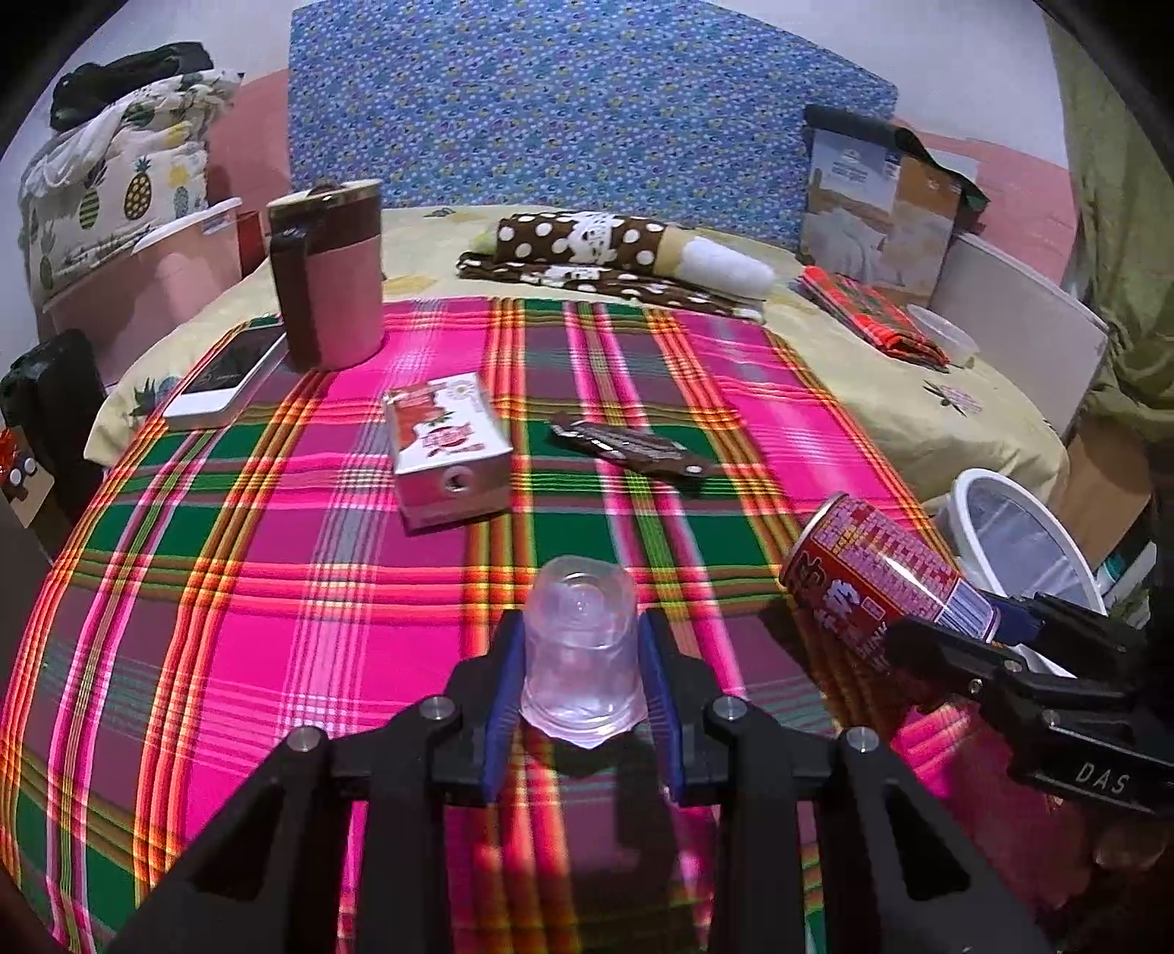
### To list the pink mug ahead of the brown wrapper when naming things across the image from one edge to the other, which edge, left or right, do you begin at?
left

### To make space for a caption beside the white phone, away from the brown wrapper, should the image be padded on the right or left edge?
left

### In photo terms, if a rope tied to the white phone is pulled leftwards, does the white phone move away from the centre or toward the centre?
away from the centre

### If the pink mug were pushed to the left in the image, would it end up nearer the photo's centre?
no

